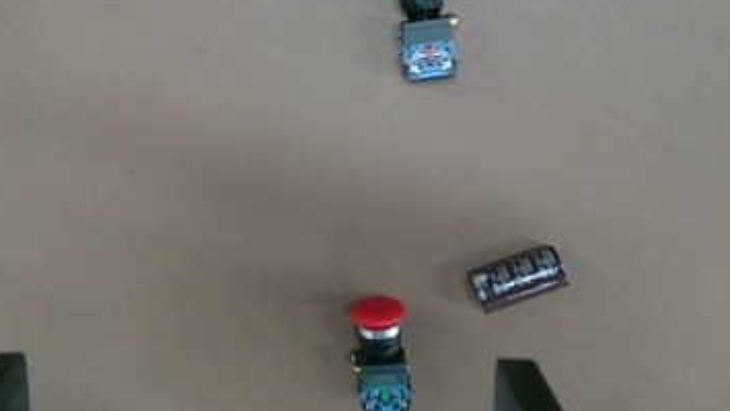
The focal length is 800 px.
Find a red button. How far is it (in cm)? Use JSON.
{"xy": [373, 313], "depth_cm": 54.9}
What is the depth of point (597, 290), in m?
0.565
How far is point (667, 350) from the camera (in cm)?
56.7
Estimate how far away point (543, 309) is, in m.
0.568
